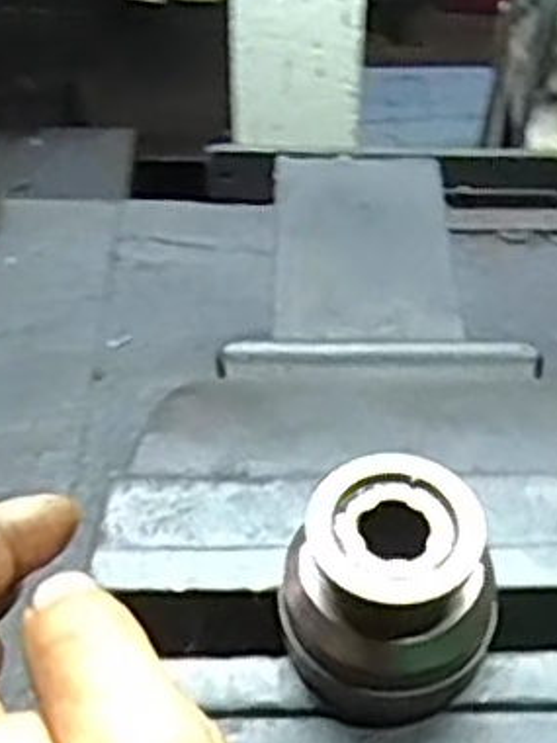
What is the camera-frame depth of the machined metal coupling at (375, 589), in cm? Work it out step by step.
Edges: (387, 453), (387, 725)
True size across the view ≈ 7.3 cm
Apparent size = 725 − 453 = 272 px
Focal length ≈ 1140 px
Depth = focal length × true size / apparent size = 1140 × 7.3 / 272 = 30.6 cm
